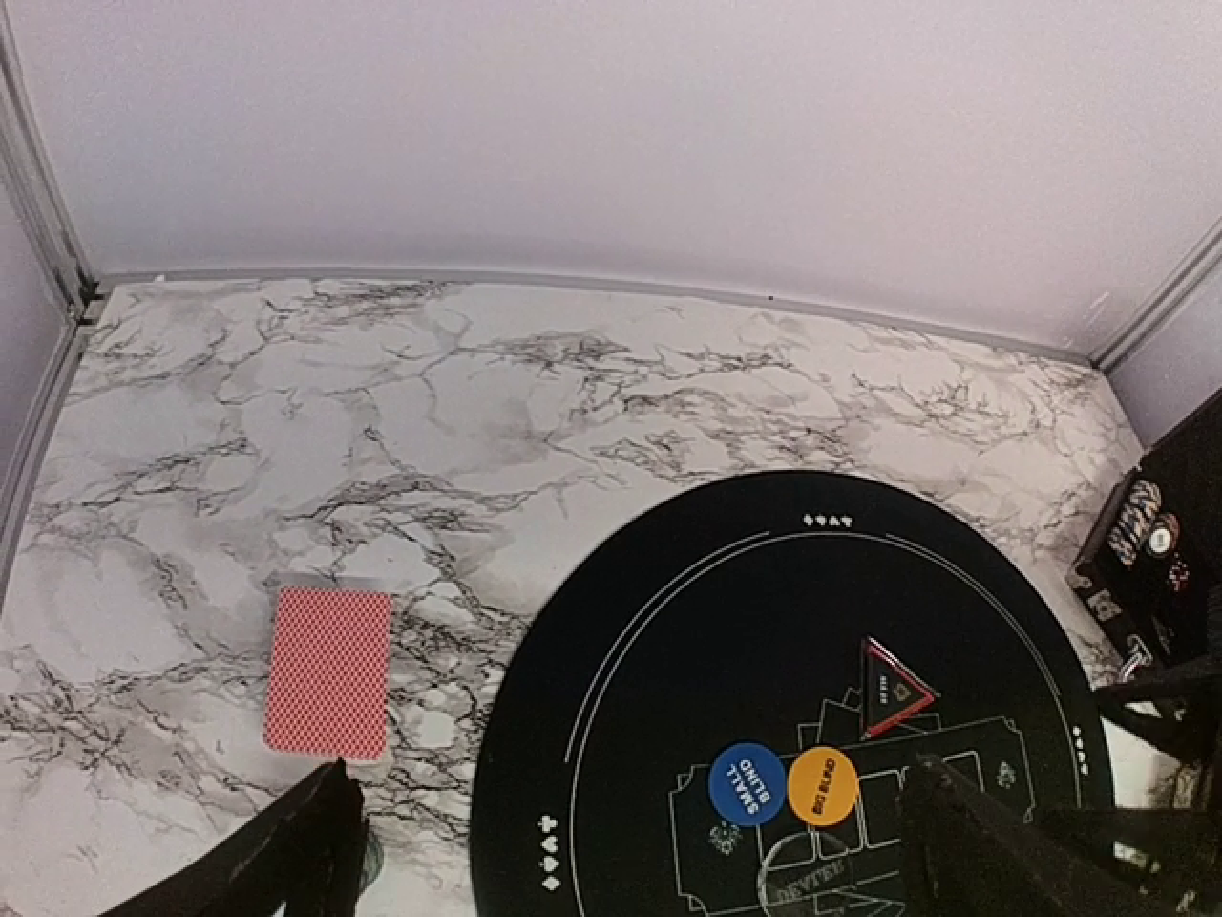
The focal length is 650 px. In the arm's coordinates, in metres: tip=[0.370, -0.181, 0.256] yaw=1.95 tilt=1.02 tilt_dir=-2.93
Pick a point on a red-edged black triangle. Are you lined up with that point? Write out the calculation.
Red-edged black triangle: at (898, 696)
Going straight down, the gripper lands at: (511, 826)
Gap right in the image ≈ 0.243 m
Gap up in the image ≈ 0.073 m
Image right, in the arm's axes = (cos(yaw), sin(yaw)) = (cos(1.95), sin(1.95)) = (-0.370, 0.929)
Image up, in the arm's axes = (-sin(yaw), cos(yaw)) = (-0.929, -0.370)
Move = gap right · image right + gap up · image up = 0.243 · (-0.370, 0.929) + 0.073 · (-0.929, -0.370) = (-0.158, 0.199) m
New position = tip + move = (0.370, -0.181) + (-0.158, 0.199) = (0.212, 0.018) m
Length of the move = √((-0.158)² + 0.199²) = 0.254 m
Lined up (within 0.02 m)? 0.254 ≥ 0.02, so no
